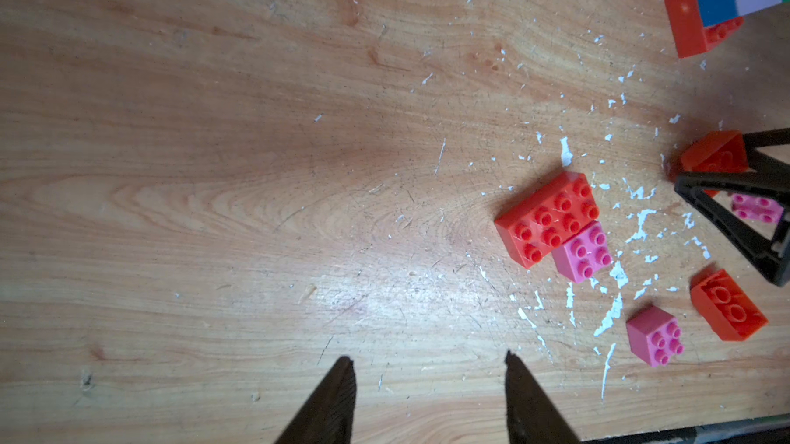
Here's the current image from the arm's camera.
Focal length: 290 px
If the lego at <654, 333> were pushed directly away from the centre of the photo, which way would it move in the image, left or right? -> right
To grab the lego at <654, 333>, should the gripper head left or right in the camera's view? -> right
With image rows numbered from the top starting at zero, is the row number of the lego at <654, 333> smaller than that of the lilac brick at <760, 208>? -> no
